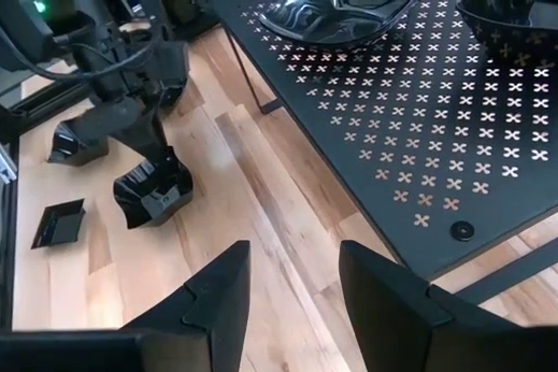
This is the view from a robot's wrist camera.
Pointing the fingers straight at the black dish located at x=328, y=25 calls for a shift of 3 centimetres to the right and 8 centimetres up.
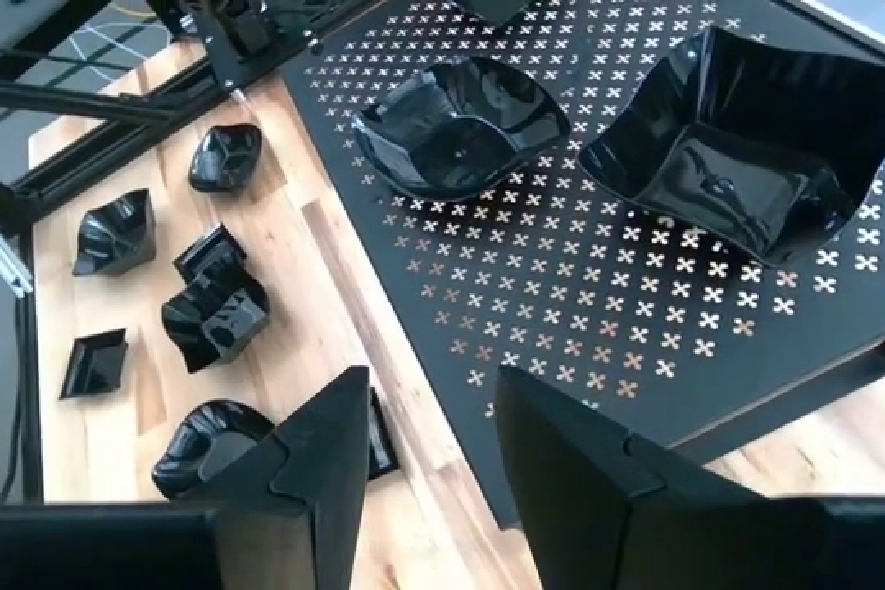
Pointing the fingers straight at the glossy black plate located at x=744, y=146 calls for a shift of 14 centimetres to the right and 4 centimetres up.
